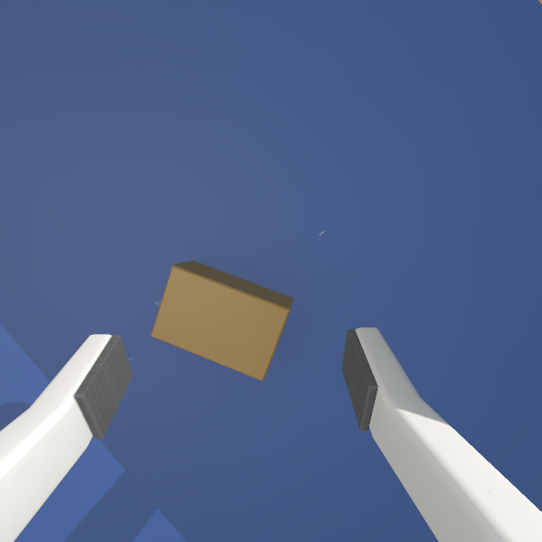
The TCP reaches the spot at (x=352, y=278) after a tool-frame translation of 4 cm right, 1 cm up and 3 cm forward.
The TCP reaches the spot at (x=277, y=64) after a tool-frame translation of 2 cm right, 8 cm up and 7 cm forward.
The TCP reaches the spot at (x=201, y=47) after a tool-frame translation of 1 cm left, 9 cm up and 7 cm forward.
